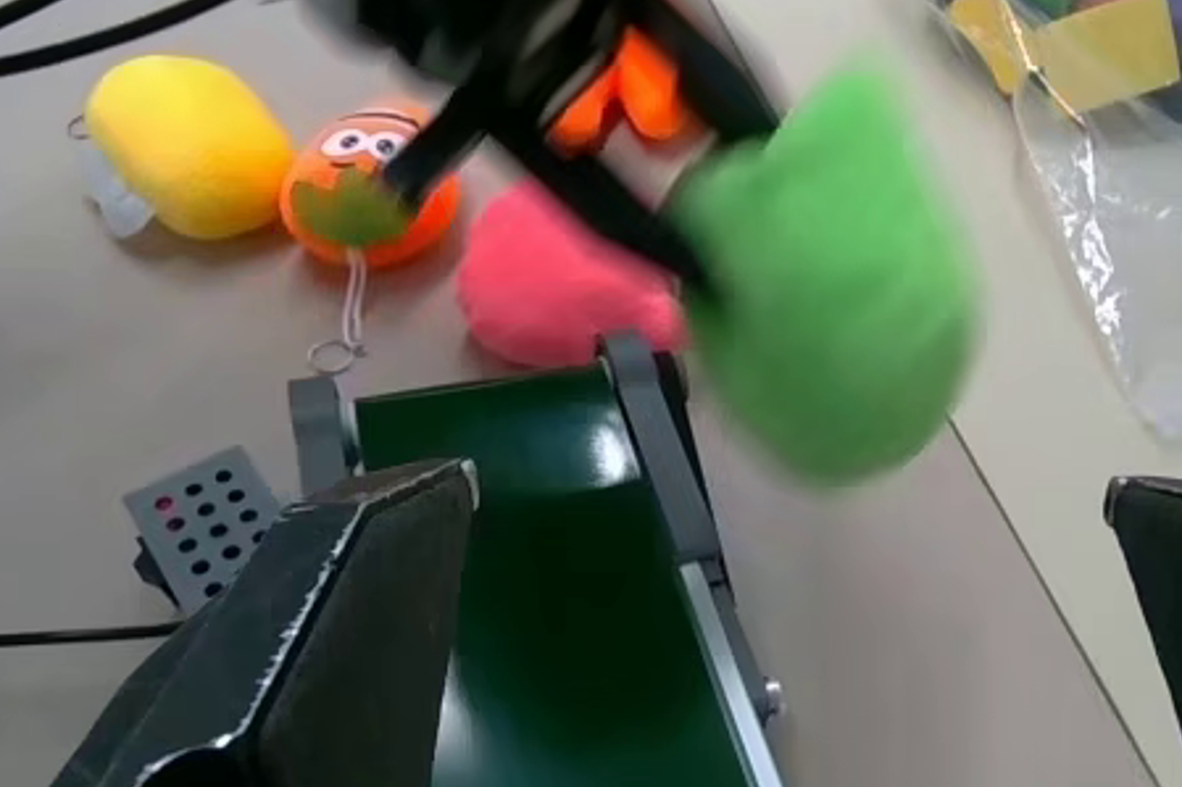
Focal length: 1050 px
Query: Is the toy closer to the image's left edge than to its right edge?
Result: yes
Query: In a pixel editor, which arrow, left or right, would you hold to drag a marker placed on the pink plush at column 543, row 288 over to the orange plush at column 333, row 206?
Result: left
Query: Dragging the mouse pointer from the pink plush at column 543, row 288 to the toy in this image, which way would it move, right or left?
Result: left
